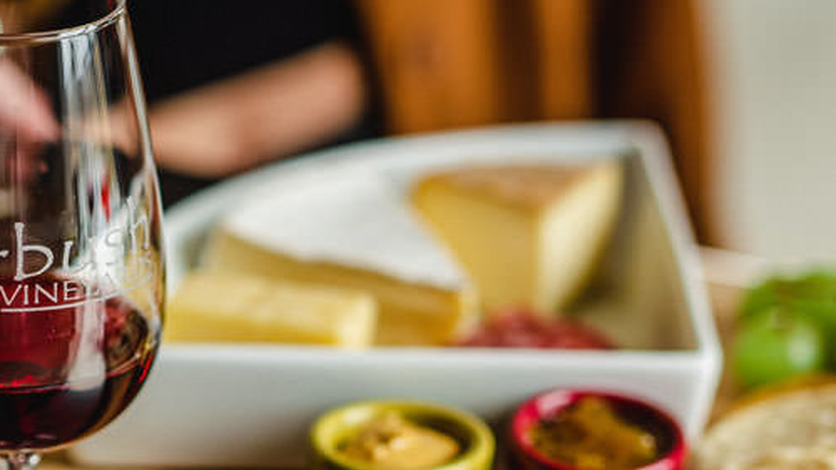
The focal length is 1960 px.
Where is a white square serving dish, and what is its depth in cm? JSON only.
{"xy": [468, 378], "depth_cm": 55.1}
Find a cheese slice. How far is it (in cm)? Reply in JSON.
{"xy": [351, 253], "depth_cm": 66.7}
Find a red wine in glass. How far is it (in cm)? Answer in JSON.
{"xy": [10, 363], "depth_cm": 44.5}
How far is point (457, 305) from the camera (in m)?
0.64
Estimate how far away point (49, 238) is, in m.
0.44
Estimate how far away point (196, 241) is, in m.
0.68
